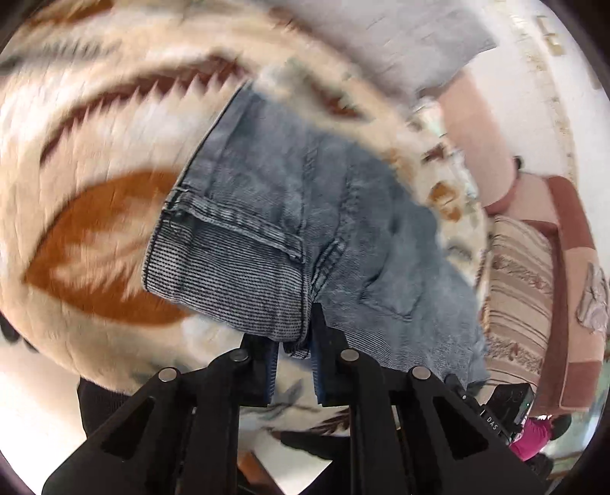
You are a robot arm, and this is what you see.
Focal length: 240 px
What's the distance from my viewpoint to the surface at x=113, y=207? -> around 12.3 cm
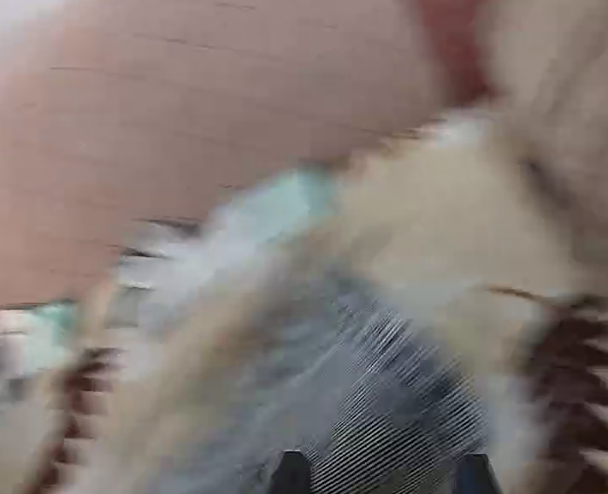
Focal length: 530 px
What's the distance from my viewpoint to the surface at x=209, y=51? -> around 37.8 cm
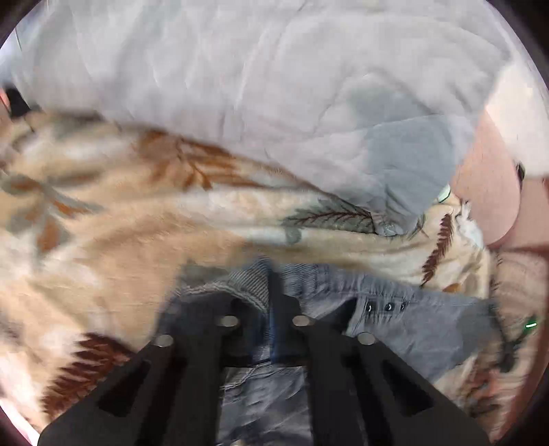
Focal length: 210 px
What's the distance from my viewpoint to the surface at x=162, y=171? -> around 18.1 cm
